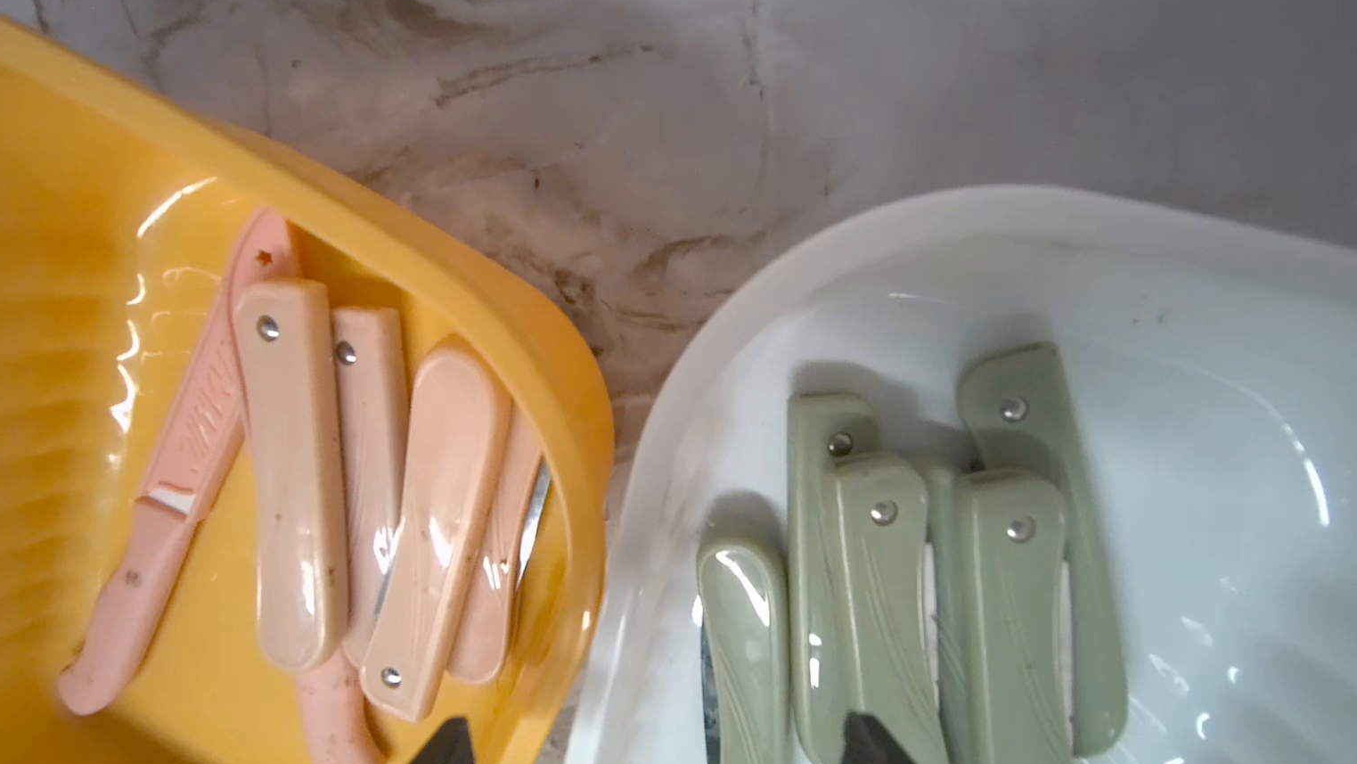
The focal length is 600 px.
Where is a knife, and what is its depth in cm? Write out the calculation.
Location: (195, 449)
Edge pixels: (152, 452), (222, 481)
Size in pixels = sqrt((222 - 152)^2 + (481 - 452)^2) = 76 px
Physical size ≈ 2.2 cm
Depth = focal length * physical size / size in pixels = 600 * 2.2 / 76 = 17.4 cm
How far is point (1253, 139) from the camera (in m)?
0.123
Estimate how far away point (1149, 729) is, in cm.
15.8
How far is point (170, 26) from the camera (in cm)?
15.0
